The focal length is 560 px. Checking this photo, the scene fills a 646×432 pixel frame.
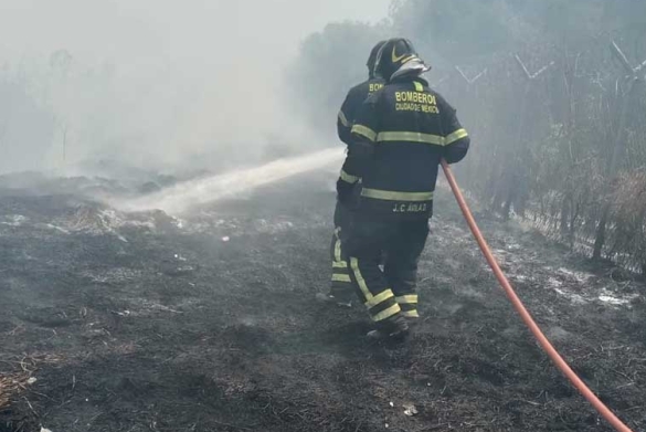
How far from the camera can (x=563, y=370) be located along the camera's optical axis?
288cm

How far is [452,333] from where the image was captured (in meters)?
4.08

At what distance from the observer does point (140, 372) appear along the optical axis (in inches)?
131

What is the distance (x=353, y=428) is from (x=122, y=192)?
6.71 meters

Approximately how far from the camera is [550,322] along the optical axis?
4.33 meters

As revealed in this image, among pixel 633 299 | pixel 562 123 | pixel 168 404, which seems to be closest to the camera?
pixel 168 404

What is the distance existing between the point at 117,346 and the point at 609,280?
4.25m

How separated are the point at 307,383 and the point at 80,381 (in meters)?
1.30

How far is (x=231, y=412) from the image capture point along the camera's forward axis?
9.78 feet

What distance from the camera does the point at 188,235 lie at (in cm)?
648

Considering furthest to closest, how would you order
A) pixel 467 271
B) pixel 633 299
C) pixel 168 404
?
pixel 467 271 → pixel 633 299 → pixel 168 404

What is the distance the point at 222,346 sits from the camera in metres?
3.74

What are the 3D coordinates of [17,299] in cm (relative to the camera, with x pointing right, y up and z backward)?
(-235, -65, -429)

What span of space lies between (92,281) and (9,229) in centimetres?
188

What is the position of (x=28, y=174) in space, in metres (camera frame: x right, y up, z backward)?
(-5.05, 0.72, -9.62)

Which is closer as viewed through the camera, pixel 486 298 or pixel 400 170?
pixel 400 170

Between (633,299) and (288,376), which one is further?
(633,299)

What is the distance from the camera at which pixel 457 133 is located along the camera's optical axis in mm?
3935

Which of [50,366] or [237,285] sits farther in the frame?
[237,285]

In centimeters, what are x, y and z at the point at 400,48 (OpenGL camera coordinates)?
(54, 118, -402)

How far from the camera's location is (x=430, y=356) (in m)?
3.69

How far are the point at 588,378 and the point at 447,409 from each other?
3.31 ft

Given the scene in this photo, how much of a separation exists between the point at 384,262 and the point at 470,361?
39.0 inches
